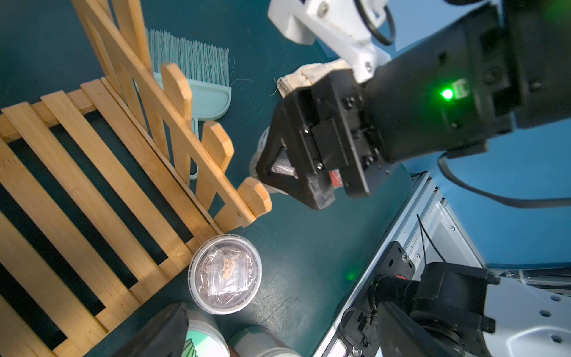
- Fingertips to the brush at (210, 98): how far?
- 10.8 in
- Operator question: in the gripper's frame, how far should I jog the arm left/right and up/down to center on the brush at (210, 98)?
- left: 3.9 in, then up: 2.8 in
